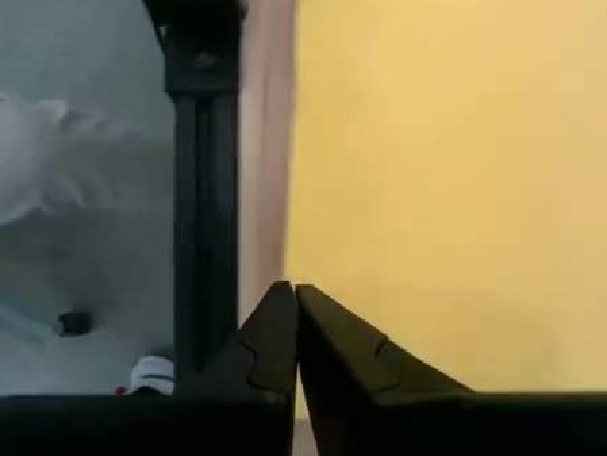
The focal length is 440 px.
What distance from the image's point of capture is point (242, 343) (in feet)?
0.231

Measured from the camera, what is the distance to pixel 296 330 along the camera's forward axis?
0.077 m

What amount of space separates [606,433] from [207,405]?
0.103 ft

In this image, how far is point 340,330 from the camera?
7.7cm

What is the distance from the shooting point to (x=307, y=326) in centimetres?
8.5

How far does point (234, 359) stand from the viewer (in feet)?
0.212

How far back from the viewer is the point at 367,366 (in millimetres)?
66

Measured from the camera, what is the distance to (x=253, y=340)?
0.071m

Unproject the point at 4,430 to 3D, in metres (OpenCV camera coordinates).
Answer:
(-0.023, 0.016, 0.031)

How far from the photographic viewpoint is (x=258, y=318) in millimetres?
80

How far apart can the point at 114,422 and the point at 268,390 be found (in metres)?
0.027

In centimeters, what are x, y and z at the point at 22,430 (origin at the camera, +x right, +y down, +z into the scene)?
(-2.2, 1.6, 3.1)

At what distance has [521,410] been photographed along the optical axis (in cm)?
3.6

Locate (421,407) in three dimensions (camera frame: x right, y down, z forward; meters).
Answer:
(0.012, 0.018, 0.046)
